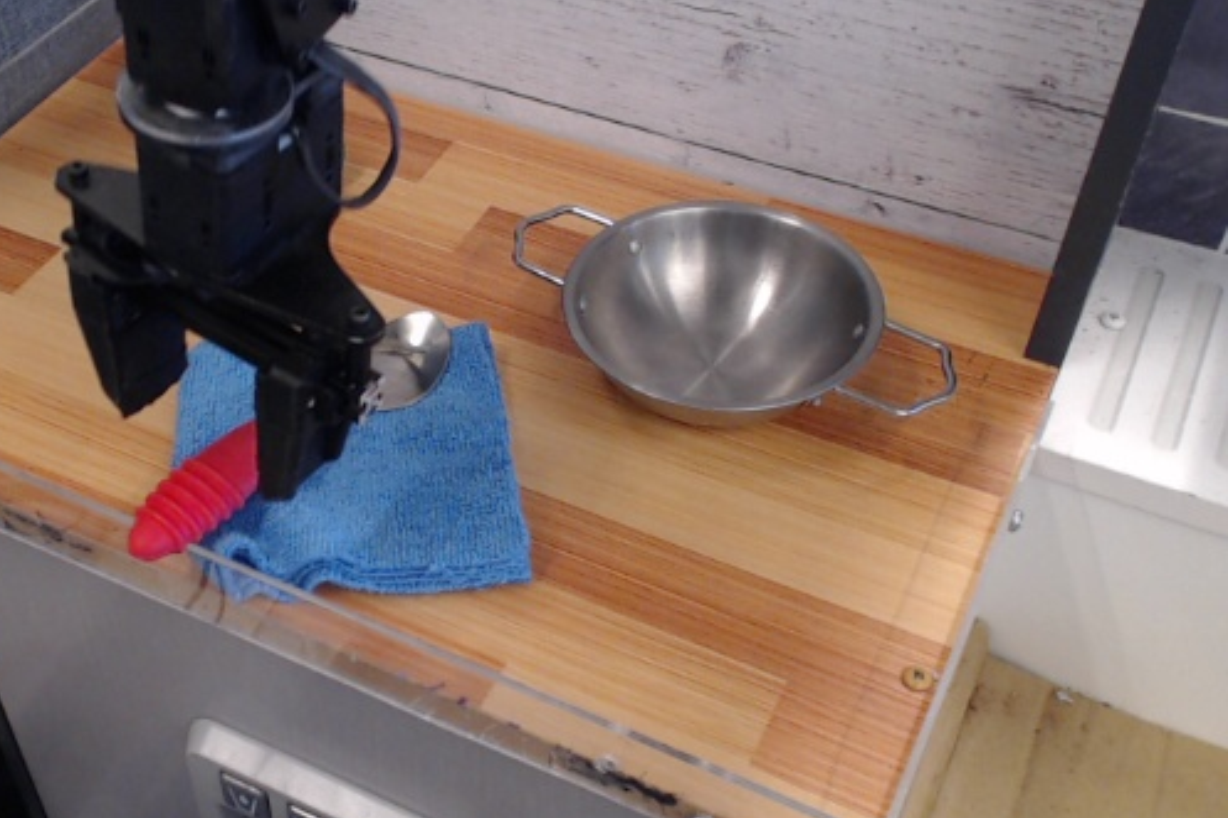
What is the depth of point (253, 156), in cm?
34.4
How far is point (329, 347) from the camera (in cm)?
36.3
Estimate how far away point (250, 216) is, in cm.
35.4
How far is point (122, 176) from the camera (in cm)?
38.9
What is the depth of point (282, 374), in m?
0.362
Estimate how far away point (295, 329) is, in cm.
37.7
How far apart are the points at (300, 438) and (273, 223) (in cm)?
5.3
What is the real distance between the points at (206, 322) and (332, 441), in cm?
4.8
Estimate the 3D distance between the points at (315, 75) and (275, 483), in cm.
10.6
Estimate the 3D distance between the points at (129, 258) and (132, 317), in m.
0.017
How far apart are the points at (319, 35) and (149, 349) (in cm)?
11.6
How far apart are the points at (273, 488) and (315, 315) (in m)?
0.060
